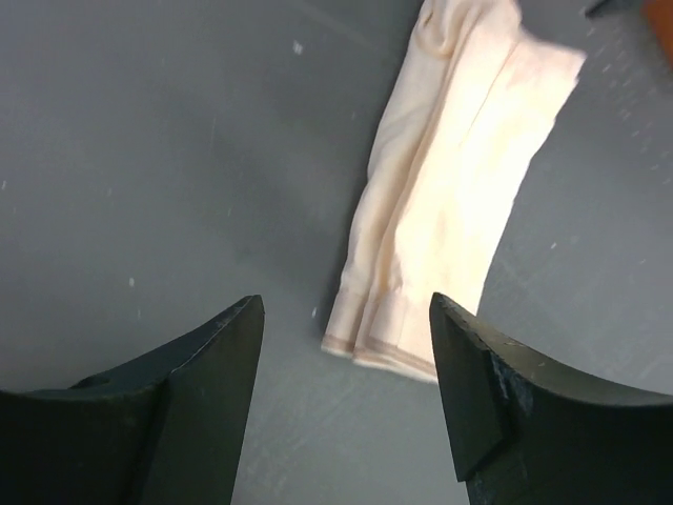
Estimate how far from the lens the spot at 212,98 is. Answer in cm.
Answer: 23.8 cm or so.
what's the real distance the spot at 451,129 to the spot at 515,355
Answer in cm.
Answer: roughly 17.5 cm
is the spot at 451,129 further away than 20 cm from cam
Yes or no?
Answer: Yes
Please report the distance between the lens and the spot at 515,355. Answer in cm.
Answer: 8.9 cm from the camera.
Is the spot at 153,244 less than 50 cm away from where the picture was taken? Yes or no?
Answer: Yes
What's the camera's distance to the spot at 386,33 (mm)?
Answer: 255 mm.
